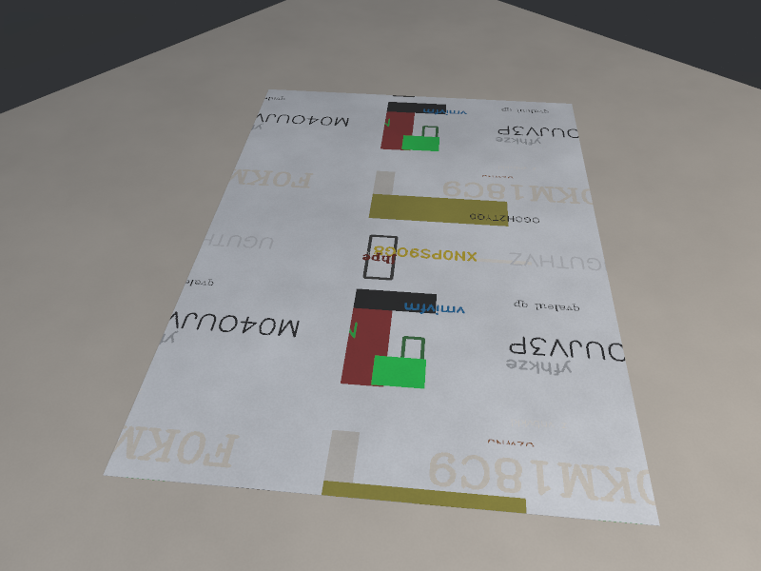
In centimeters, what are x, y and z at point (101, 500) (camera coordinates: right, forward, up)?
(-10.5, 24.5, -8.1)

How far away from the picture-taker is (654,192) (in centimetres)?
37.6

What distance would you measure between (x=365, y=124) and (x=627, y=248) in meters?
0.184

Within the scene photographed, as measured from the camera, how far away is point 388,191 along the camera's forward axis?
0.376 meters

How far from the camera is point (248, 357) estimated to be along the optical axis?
0.292 m

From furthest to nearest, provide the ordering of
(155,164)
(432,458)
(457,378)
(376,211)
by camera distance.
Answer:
(155,164), (376,211), (457,378), (432,458)

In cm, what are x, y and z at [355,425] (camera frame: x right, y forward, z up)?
(-1.0, 26.7, -5.7)

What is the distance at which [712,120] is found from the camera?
1.409 feet

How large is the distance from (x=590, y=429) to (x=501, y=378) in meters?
0.042

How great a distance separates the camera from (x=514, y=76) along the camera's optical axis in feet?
1.546

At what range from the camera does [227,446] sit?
260mm

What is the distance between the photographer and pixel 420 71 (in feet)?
1.563

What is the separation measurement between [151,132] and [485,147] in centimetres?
21.4

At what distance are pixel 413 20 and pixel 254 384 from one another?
0.375 meters

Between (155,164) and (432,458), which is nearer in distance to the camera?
(432,458)

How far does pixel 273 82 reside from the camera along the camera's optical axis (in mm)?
466

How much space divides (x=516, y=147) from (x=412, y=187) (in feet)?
0.253

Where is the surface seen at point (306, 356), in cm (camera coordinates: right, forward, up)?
(-3.3, 29.2, -3.2)

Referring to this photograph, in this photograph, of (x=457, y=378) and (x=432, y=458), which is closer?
(x=432, y=458)

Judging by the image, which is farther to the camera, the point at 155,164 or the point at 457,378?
the point at 155,164

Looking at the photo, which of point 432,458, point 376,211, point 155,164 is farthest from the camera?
point 155,164

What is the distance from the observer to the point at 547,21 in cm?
53.6

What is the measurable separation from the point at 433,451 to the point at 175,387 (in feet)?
0.372
